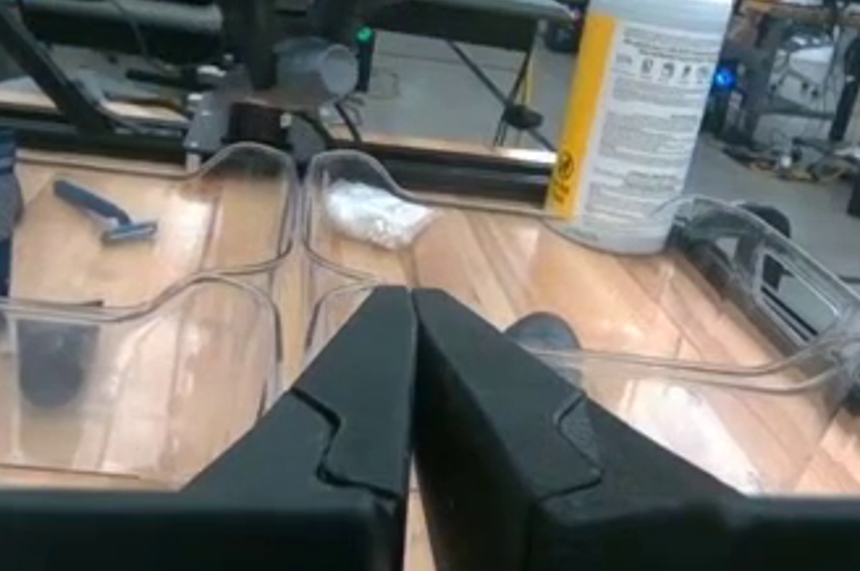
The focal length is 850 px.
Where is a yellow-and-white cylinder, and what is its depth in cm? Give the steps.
Location: (654, 27)
Edges: (570, 98), (698, 130)
Span in the image = √((698 - 570)² + (130 - 98)²) = 132 px
Physical span ≈ 10.1 cm
Depth = focal length × physical span / span in the image = 850 × 10.1 / 132 = 65.0 cm
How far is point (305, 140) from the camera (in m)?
0.771
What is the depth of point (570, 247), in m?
0.695
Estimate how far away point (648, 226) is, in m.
0.689
